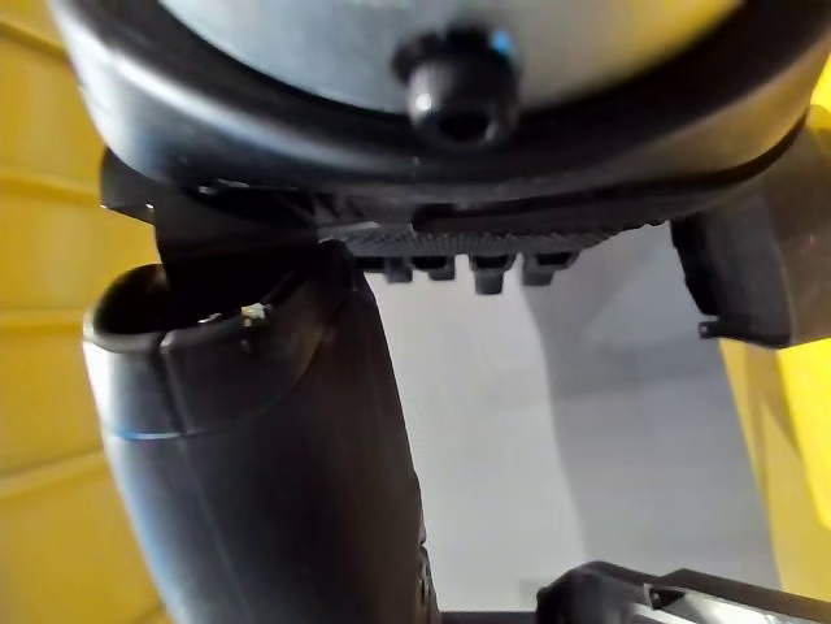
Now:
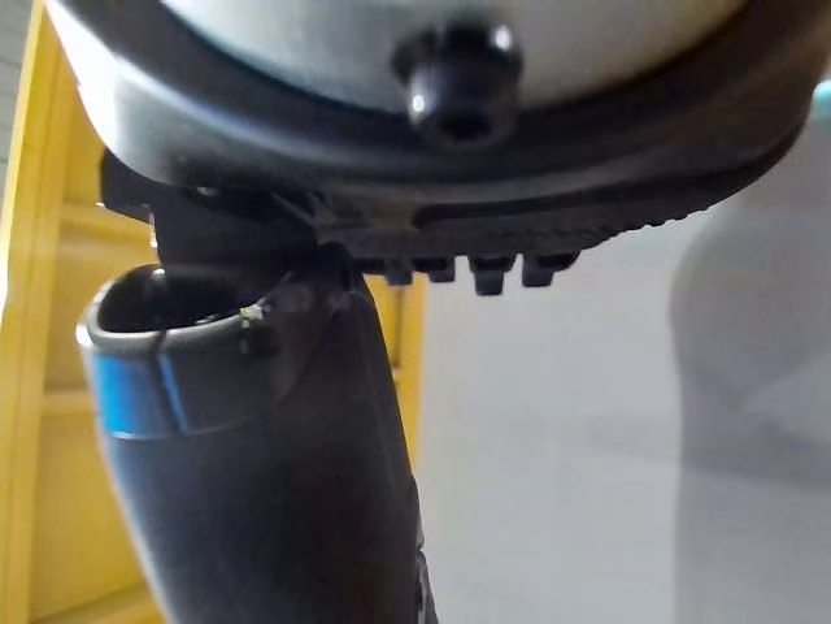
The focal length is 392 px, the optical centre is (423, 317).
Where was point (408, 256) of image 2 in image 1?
on the gripper
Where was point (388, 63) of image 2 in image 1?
on the gripper
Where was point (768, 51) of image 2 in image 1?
on the gripper
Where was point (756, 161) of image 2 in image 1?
on the gripper
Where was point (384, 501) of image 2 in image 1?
on the gripper
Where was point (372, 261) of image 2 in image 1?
on the gripper
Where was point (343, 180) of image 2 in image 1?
on the gripper
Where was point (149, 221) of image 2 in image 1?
on the gripper
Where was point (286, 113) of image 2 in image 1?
on the gripper
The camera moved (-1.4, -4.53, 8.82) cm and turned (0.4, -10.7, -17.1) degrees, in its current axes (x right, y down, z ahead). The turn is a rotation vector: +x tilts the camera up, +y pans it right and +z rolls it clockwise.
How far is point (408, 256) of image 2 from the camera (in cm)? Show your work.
Match in image 1: it moves with the camera, so can't triangulate
Depth by eye ≈ 8.2 cm
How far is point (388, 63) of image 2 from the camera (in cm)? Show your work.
Match in image 1: it moves with the camera, so can't triangulate
Depth by eye ≈ 5.2 cm
